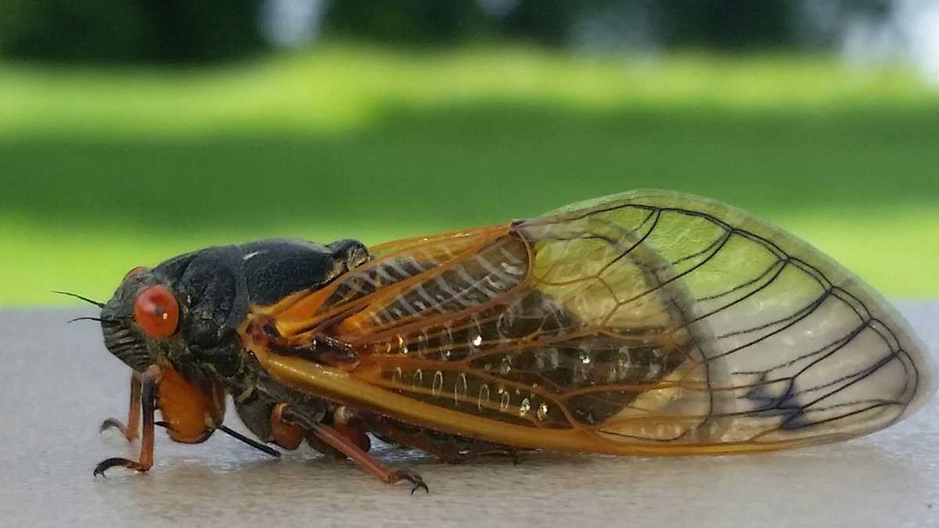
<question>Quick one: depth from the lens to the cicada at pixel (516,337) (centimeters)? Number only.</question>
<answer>8.6</answer>
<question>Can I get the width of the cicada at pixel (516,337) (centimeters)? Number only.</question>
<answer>1.0</answer>
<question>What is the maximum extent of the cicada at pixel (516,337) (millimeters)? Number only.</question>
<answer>38</answer>
